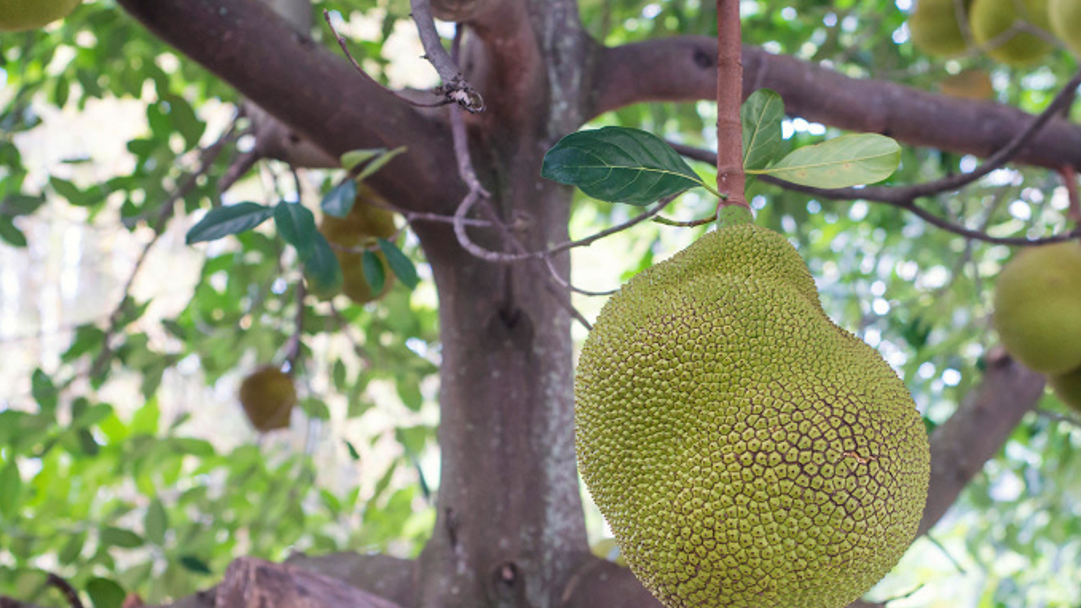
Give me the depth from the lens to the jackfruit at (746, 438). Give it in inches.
~39.3 in.
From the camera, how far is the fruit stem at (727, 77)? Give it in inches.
~42.7 in.
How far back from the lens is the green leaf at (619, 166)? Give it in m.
~1.088 m.
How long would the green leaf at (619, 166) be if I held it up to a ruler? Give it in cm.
~12.7 cm.
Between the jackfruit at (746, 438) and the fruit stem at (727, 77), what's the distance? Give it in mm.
~270 mm.
